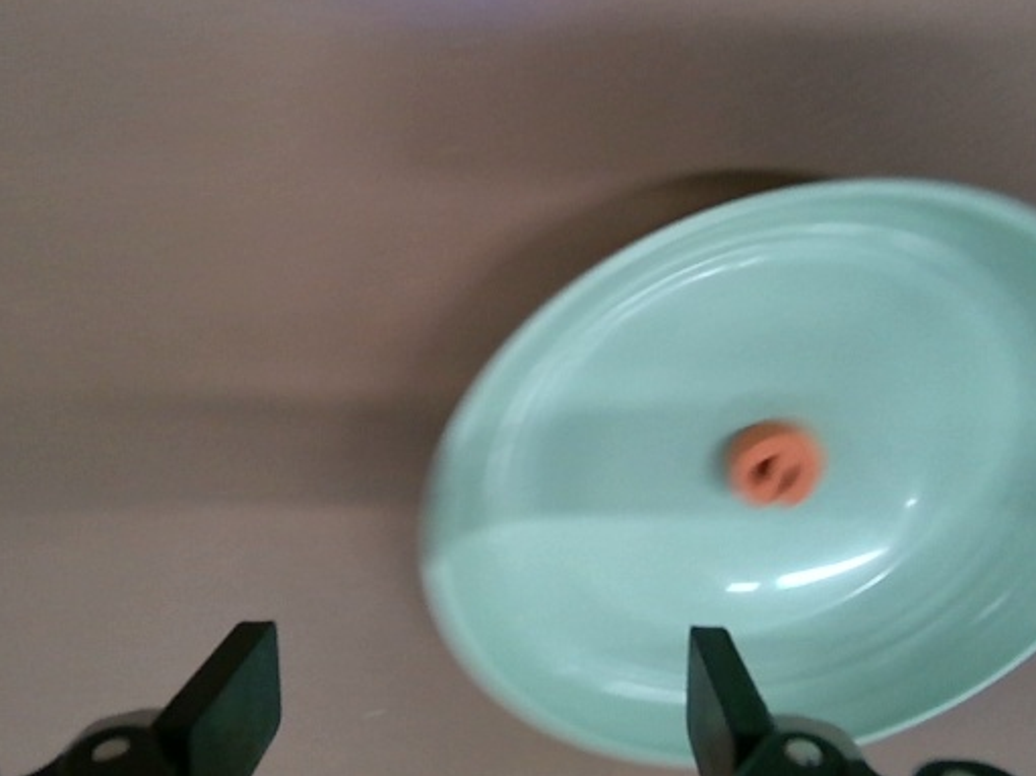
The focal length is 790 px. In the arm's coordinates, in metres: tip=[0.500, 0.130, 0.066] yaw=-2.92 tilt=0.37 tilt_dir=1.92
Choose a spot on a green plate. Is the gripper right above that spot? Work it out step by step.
Green plate: pixel (967, 356)
Spot straight below the gripper: (488, 484)
Offset right in the image ≈ 0.132 m
Offset up in the image ≈ 0.031 m
Image right, in the arm's axes = (cos(yaw), sin(yaw)) = (cos(-2.92), sin(-2.92)) = (-0.976, -0.220)
Image up, in the arm's axes = (-sin(yaw), cos(yaw)) = (0.220, -0.976)
Move = offset right × image right + offset up × image up = 0.132 × (-0.976, -0.220) + 0.031 × (0.220, -0.976) = (-0.122, -0.059) m
New position = tip + move = (0.500, 0.130) + (-0.122, -0.059) = (0.378, 0.071) m
Length of the move = √((-0.122)² + (-0.059)²) = 0.136 m
Lined up (within 0.02 m)? 0.136 ≥ 0.02, so no
